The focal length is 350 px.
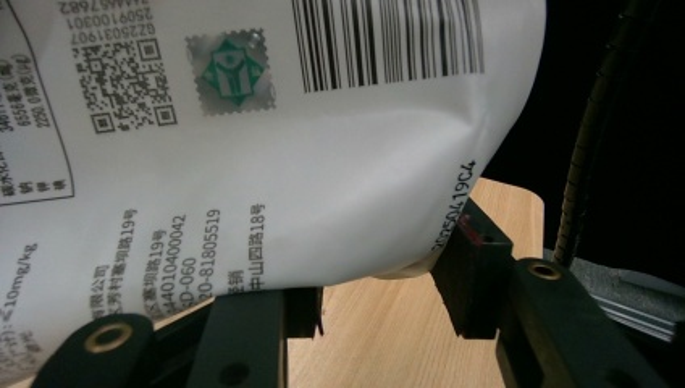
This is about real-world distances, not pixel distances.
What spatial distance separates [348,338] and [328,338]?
12mm

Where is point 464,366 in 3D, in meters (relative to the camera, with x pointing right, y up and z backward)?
(0.070, -0.099, -0.200)

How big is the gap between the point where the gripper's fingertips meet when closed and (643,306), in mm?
1293

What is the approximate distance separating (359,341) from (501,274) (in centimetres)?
15.5

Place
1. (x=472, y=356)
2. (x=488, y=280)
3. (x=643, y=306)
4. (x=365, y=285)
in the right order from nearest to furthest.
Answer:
1. (x=488, y=280)
2. (x=472, y=356)
3. (x=365, y=285)
4. (x=643, y=306)

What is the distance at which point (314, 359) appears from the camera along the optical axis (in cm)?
19.9

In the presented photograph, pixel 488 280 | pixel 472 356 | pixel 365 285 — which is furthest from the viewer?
pixel 365 285

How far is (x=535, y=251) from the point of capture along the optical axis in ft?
0.950

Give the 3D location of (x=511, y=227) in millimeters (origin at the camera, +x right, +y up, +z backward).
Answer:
(152, -29, -316)

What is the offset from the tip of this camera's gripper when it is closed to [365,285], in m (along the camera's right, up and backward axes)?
(0.007, -0.057, -0.135)

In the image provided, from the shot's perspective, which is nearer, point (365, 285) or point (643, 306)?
point (365, 285)

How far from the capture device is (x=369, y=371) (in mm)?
194

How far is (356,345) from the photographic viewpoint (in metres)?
0.208

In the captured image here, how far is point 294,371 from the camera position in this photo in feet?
0.628

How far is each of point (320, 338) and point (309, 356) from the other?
13 mm

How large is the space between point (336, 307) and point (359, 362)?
0.040m

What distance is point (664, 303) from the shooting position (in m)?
1.028

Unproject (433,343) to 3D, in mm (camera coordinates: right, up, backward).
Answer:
(55, -90, -212)

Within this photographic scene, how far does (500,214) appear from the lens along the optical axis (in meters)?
0.331

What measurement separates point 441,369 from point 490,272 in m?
0.151

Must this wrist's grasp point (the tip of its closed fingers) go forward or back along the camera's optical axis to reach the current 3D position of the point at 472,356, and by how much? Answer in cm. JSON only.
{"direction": "forward", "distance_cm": 9.2}

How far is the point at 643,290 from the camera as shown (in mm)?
1070

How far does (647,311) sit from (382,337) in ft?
3.892

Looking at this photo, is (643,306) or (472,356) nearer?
(472,356)

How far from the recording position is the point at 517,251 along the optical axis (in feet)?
0.954

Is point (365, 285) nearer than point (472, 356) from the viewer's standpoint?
No
